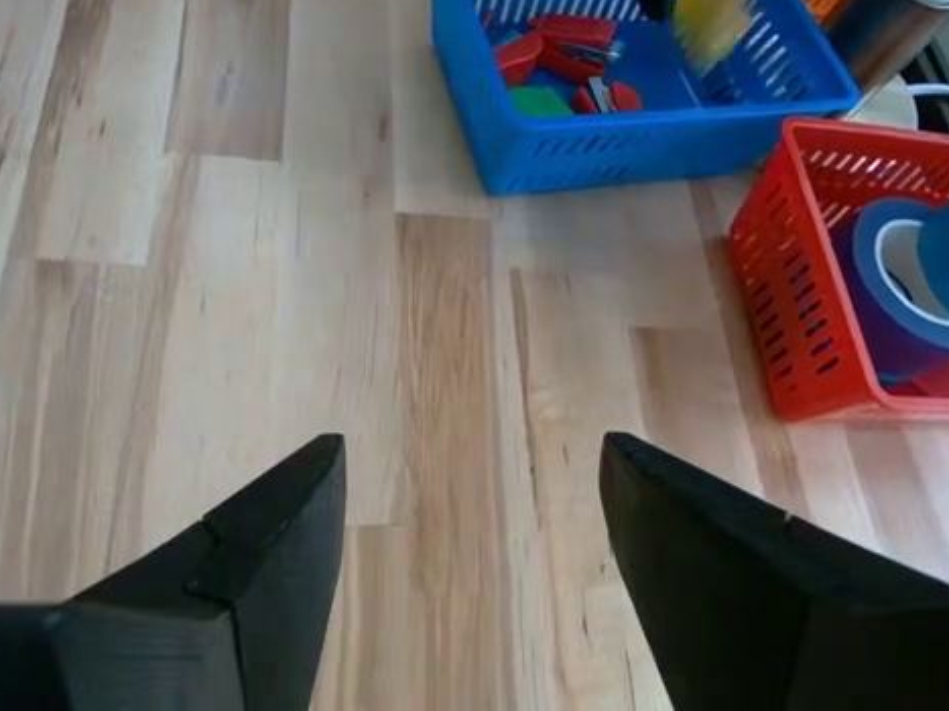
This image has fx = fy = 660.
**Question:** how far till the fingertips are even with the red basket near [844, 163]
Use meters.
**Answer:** 0.173 m.

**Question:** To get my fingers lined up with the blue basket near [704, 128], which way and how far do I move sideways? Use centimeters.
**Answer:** Right 9.7 cm.

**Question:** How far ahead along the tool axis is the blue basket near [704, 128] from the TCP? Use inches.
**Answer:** 6.5 in.

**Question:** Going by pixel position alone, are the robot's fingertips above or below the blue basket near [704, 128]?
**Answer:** Below.

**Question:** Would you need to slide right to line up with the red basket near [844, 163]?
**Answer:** Yes.

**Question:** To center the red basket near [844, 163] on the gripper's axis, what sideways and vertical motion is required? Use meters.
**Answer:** Right 0.157 m, up 0.033 m.

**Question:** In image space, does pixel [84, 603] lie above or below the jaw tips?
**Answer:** Below.

